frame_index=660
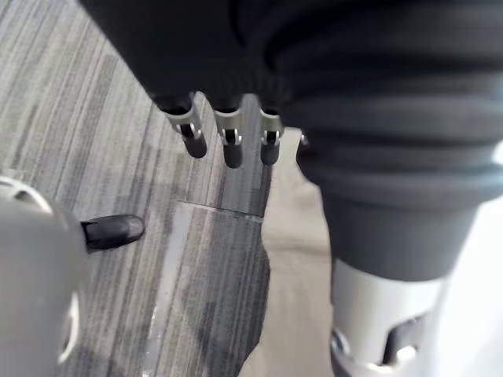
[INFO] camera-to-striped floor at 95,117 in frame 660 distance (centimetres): 52.4
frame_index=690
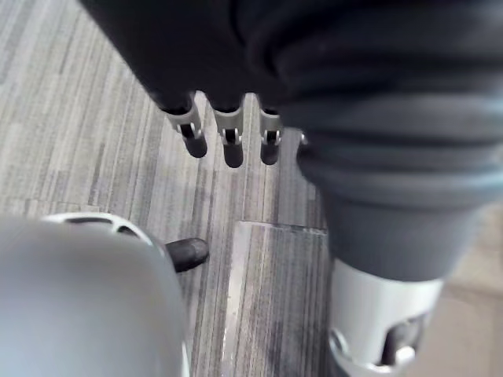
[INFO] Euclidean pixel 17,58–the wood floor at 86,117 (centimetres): 21.4
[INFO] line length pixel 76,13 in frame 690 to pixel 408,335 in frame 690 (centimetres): 88.6
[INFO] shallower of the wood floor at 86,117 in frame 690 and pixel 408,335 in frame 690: pixel 408,335 in frame 690
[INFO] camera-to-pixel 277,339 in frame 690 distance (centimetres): 51.0
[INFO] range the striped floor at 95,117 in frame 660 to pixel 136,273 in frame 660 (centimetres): 35.1
